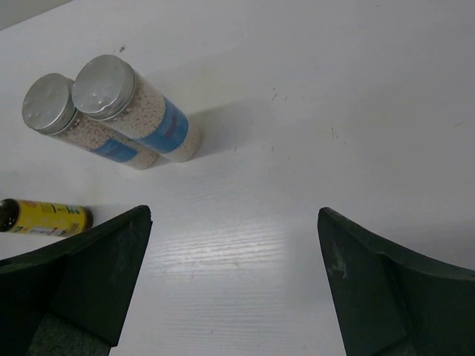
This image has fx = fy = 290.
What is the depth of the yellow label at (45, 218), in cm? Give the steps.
True span ~ 8.3 cm
Opposite edges: (18, 216), (86, 221)
Apparent span = sqrt((86 - 18)**2 + (221 - 216)**2) = 68 px
Depth = focal length * true span / apparent span = 290 * 8.3 / 68 = 35.4 cm
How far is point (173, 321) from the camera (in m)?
0.334
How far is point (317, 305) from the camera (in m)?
0.293
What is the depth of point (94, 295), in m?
0.098
